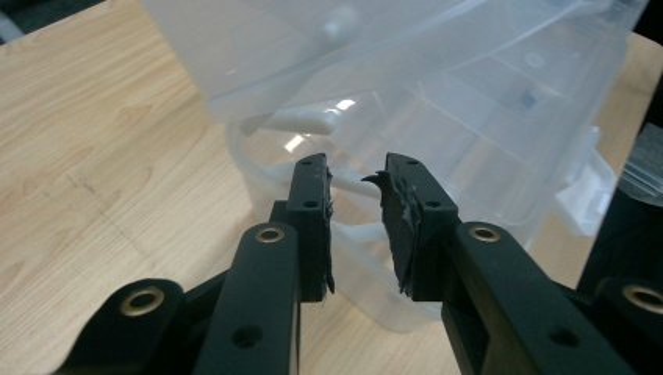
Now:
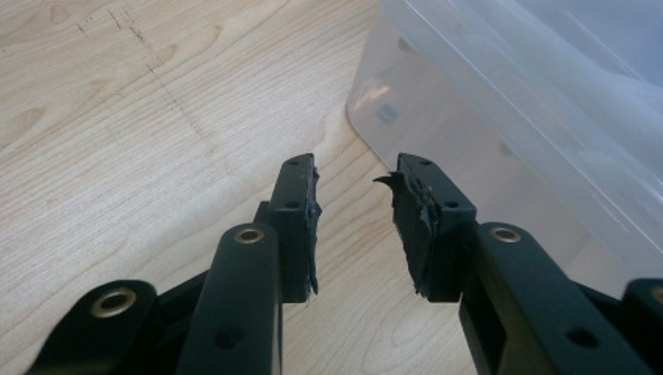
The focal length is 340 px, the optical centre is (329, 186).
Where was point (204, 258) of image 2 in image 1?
hidden
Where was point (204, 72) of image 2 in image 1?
[142, 206]
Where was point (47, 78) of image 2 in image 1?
[24, 238]
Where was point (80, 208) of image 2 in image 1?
[55, 333]
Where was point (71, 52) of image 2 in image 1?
[40, 213]
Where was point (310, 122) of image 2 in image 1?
[226, 226]
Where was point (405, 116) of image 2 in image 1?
hidden
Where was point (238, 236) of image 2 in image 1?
on the gripper
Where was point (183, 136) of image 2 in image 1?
[131, 259]
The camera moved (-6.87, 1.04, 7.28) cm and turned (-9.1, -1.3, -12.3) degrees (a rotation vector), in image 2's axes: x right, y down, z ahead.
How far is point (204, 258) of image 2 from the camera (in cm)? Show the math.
Match in image 1: hidden, so can't triangulate
Depth: about 18.0 cm
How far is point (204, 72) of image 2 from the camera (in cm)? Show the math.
Match in image 1: (142, 206)
Lens distortion: small
Corrected for the turn = (142, 206) rotated by (9.1, 1.3, 12.3) degrees = (155, 113)
Parallax in x = 155 - 204 = -49 px
Pixels from centre = 155 - 329 = -174 px
Depth = (focal length * move right - pixels from centre * move ahead) / parallax = (340 * (-6.87) - (-174) * 7.28) / (-49) = (-2335.8 - (-1266.72)) / (-49) = -1069.08 / (-49) = 21.8 cm
